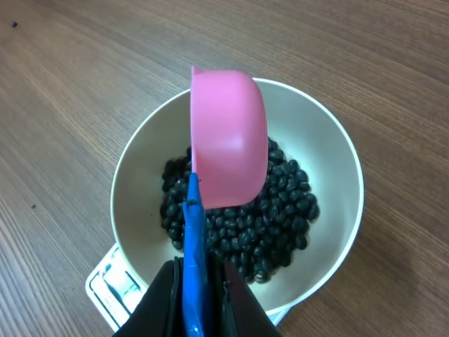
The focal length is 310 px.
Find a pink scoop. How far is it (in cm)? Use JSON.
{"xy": [228, 115], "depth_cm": 13.8}
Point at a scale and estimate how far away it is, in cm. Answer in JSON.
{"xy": [114, 291], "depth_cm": 28.6}
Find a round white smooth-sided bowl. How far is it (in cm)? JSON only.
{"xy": [308, 133], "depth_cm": 23.7}
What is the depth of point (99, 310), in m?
0.286
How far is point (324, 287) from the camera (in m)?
0.257
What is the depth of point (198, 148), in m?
0.138
